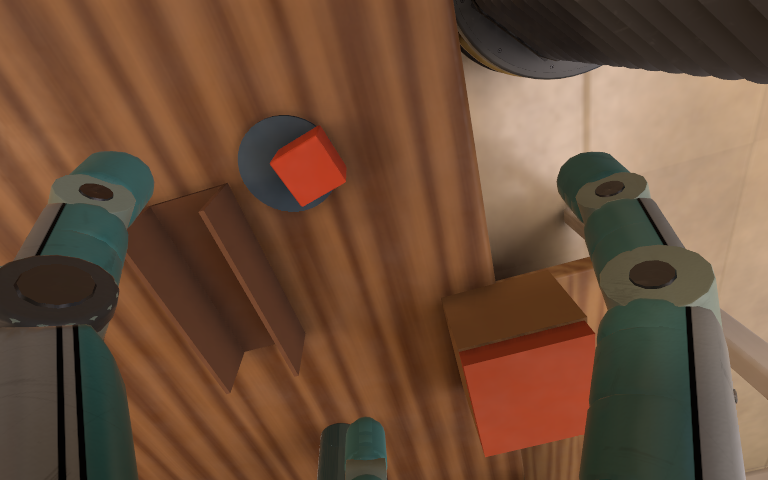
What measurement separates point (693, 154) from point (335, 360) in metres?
1.36

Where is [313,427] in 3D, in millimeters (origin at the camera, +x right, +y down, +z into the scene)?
(-112, 298, 583)

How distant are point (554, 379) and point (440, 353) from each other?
0.16 metres

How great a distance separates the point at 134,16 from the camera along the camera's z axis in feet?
1.01

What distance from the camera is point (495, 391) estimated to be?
404 millimetres

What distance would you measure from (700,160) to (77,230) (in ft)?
5.30

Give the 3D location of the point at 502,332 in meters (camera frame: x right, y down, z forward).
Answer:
(0.129, 0.101, 0.400)

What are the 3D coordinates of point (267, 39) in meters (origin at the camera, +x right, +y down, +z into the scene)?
(-0.102, -0.176, 0.322)

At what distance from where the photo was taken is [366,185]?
0.39 m

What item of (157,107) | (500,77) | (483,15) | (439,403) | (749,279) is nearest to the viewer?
(157,107)

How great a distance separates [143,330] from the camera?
46.5cm

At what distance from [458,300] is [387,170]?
190mm

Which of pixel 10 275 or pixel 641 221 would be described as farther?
pixel 641 221

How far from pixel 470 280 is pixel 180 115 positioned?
0.37 metres

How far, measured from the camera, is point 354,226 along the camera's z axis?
1.365 feet

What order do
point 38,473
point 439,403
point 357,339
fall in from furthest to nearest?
point 439,403, point 357,339, point 38,473

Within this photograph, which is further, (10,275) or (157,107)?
(157,107)

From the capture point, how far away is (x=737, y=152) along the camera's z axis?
1213 mm

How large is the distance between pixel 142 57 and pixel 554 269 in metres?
1.08

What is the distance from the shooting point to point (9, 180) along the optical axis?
364mm

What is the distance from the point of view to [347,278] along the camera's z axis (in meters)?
0.45

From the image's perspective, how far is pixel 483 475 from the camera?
2.252ft

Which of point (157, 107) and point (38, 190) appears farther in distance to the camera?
point (38, 190)
